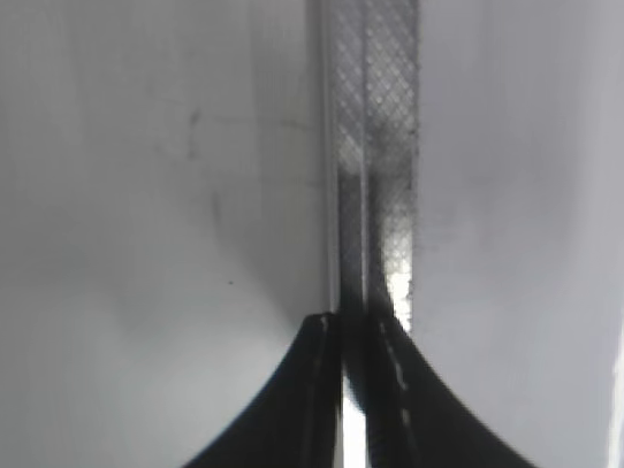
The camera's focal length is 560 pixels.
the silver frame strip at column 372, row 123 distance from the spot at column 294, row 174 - 1.8cm
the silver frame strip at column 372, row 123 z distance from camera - 10.8cm
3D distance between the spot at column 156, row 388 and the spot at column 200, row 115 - 6.0cm
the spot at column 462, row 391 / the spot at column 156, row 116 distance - 8.9cm
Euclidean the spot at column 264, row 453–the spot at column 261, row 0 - 7.3cm
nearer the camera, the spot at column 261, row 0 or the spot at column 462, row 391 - the spot at column 261, row 0
